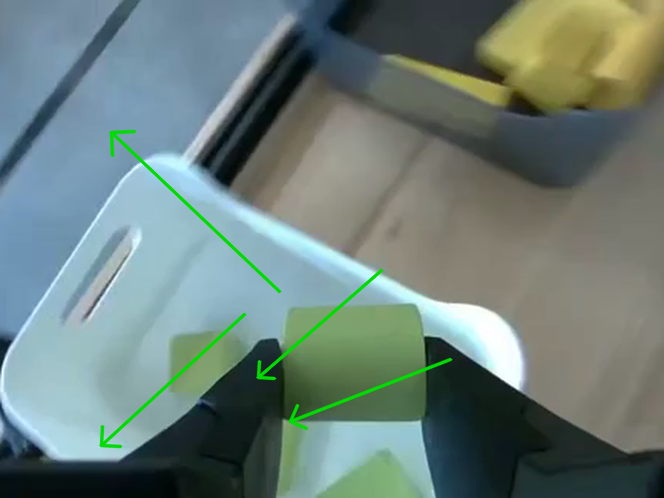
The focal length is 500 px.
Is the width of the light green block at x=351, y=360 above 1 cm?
yes
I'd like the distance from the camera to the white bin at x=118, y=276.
26.2 cm
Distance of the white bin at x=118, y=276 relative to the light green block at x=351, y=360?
20.0 cm
